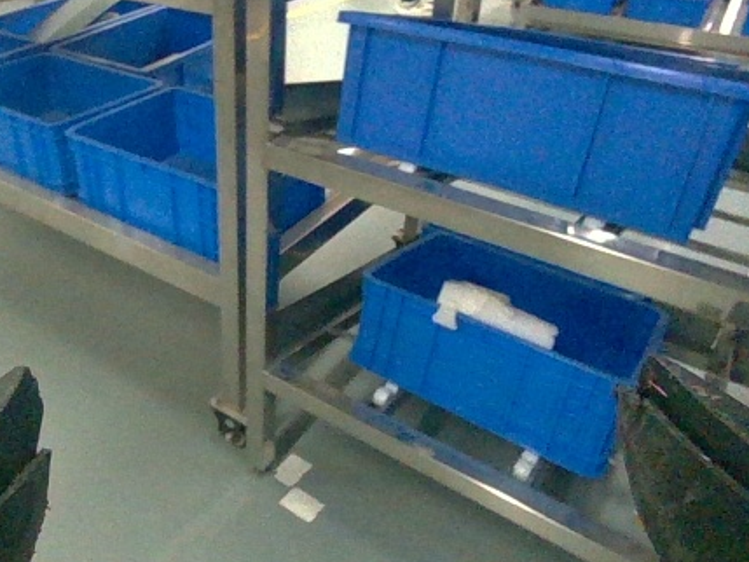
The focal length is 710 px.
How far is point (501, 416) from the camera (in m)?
1.053
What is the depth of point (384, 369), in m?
1.157
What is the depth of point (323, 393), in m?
1.134
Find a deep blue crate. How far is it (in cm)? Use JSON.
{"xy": [622, 135], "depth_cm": 74.2}
